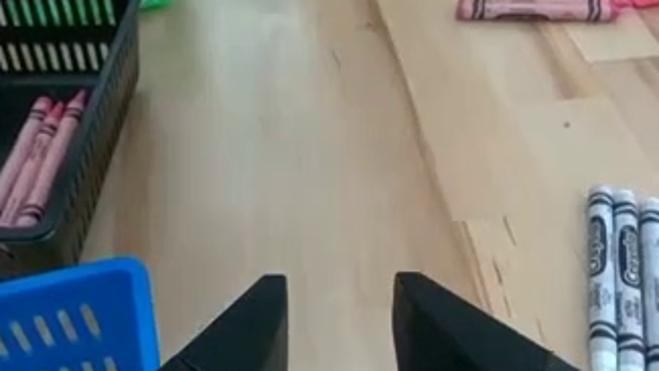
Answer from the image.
(1) I'd like to know the distance between point (x=157, y=29) and point (x=228, y=84). (Unit: metres)
Solution: 0.067 m
(2) Estimate the extra distance from the camera to point (x=157, y=29) compared with point (x=110, y=260). (Unit: metres)
Solution: 0.176 m
(3) How far is point (x=177, y=7) located from point (x=313, y=177), in metres?
Solution: 0.157 m
(4) the depth at point (x=580, y=165), in metres?
Solution: 0.292 m
(5) What distance is point (x=313, y=177) from the camera at, in metres?
Solution: 0.287 m
(6) What depth does the camera see point (x=589, y=337) at, in metres?
Solution: 0.233 m
(7) Range to point (x=177, y=7), in metres?
Solution: 0.377 m
(8) Estimate the real-world distance between point (x=580, y=165) and point (x=589, y=337). (Unit: metres)
Solution: 0.087 m
